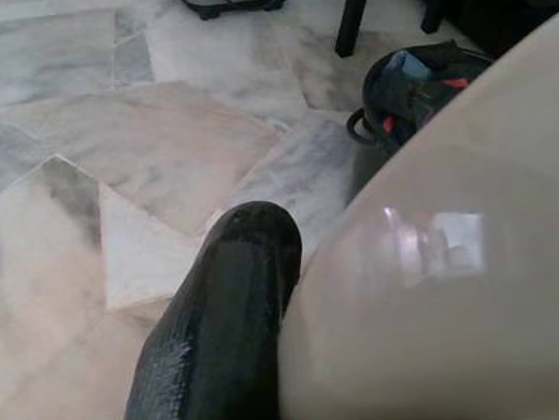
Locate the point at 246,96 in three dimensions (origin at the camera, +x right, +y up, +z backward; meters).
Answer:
(-0.069, 0.236, -1.146)

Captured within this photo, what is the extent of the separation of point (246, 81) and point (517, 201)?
1.145 meters

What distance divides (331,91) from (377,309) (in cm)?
114.2

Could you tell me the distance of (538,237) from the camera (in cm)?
6.5

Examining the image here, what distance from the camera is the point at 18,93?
3.567 ft

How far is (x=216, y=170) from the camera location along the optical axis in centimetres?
101.2

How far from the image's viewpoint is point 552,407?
0.223ft

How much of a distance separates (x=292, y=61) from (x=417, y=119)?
0.532 m

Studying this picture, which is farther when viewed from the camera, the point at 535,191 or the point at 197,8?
the point at 197,8

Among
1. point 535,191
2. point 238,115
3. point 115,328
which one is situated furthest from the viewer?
point 238,115

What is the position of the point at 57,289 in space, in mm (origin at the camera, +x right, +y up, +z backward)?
(-345, -124, -837)

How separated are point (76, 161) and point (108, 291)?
28.4cm

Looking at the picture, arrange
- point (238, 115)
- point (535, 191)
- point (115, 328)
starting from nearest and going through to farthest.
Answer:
point (535, 191)
point (115, 328)
point (238, 115)

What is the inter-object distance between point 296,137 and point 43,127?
0.489m

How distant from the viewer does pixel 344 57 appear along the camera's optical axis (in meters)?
1.255

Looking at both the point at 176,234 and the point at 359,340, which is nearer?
the point at 359,340

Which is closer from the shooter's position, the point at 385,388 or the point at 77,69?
the point at 385,388

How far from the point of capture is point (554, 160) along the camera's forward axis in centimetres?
6.3

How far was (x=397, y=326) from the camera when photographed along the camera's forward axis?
0.072m

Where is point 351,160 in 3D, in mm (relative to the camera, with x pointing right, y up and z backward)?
(138, 95, -1061)

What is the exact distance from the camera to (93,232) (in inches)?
35.63

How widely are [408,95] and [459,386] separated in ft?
2.545

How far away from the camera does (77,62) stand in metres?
1.163
